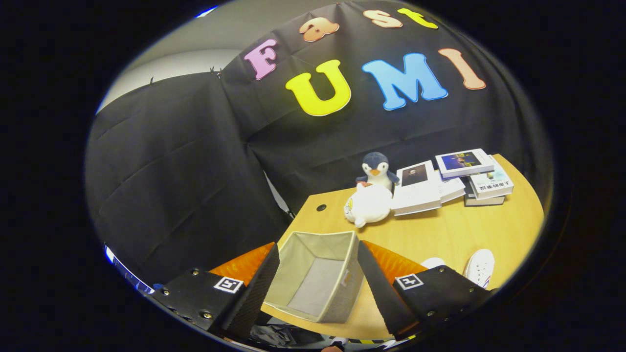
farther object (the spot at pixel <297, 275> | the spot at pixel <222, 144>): The spot at pixel <222, 144>
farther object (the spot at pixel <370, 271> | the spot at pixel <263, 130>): The spot at pixel <263, 130>
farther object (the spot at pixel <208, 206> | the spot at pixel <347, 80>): The spot at pixel <208, 206>
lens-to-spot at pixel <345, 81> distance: 62.9 cm
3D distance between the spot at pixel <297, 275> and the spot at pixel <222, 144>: 89.8 cm
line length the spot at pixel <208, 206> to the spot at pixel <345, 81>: 101.9 cm
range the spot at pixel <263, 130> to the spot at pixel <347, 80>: 61.8 cm
